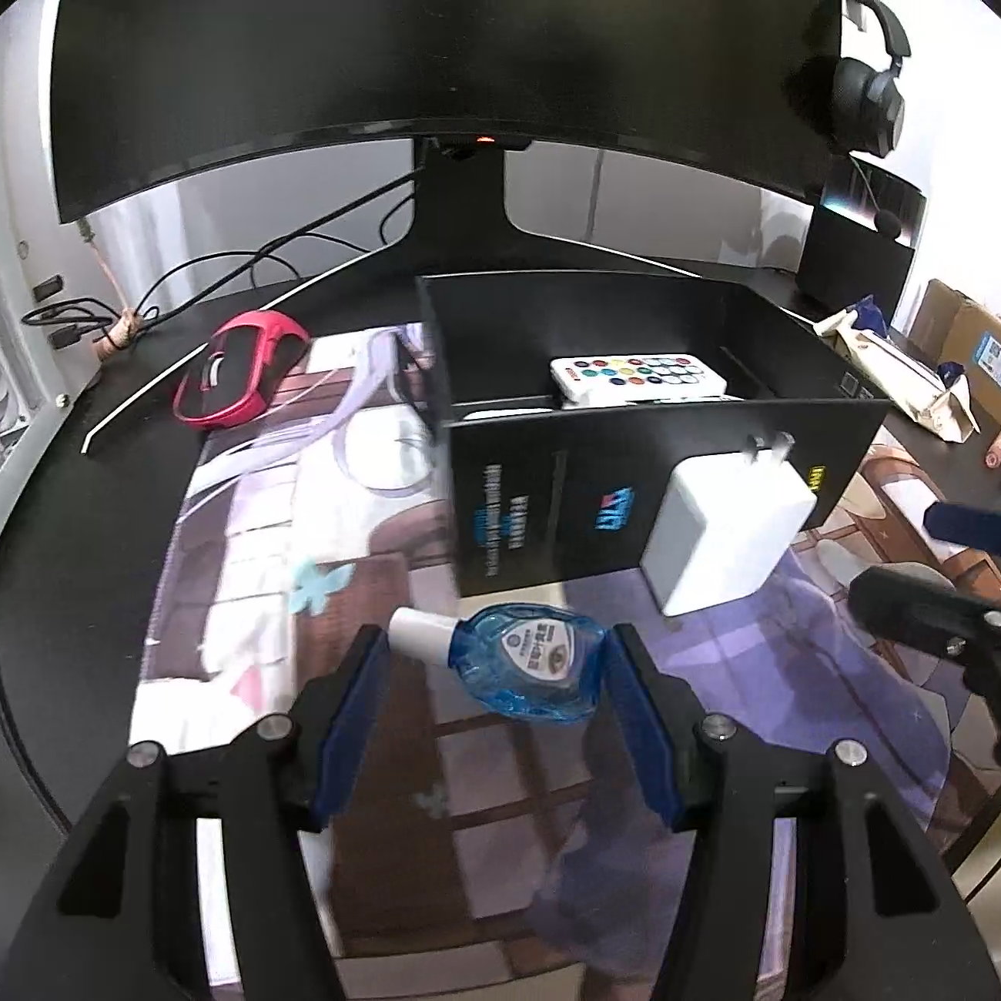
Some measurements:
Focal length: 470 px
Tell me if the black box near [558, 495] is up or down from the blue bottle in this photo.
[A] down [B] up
[B] up
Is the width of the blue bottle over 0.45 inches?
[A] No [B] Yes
[B] Yes
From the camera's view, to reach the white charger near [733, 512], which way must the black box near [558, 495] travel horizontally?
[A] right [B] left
[A] right
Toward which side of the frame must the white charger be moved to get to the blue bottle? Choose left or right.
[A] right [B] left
[B] left
